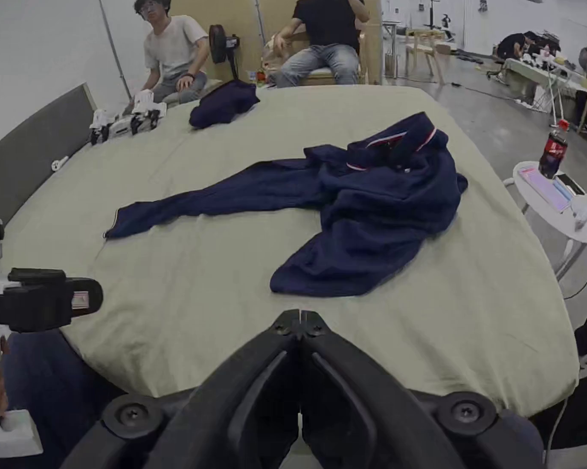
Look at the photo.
<question>i need the depth for the navy long-sleeved shirt at (367, 207)
Answer in centimeters. Digits only.</question>
<answer>33.0</answer>
<question>Does the spot at pixel (239, 164) lie beyond 30 centimeters of the camera? Yes or no?</question>
<answer>yes</answer>
<question>Say whether the spot at pixel (159, 227) sits closer to the lens than the spot at pixel (430, 357) does. Yes or no?</question>
<answer>no</answer>
